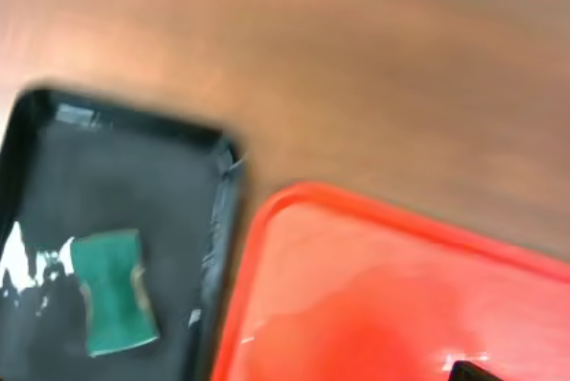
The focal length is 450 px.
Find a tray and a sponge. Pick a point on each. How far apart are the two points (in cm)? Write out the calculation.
Tray: at (429, 351), depth ≈ 40.5 cm
Sponge: at (117, 289), depth ≈ 35.6 cm
Offset across the image ≈ 28.0 cm
Depth offset = 40.5 − 35.6 = 4.9 cm
Distance = √(offset across the image² + depth offset²) = √(28.0² + 4.9²) = 28.4 cm
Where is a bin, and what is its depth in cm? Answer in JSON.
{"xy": [154, 186], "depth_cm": 38.8}
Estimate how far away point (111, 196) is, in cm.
38.2
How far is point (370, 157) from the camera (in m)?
0.425
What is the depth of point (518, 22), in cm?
46.5
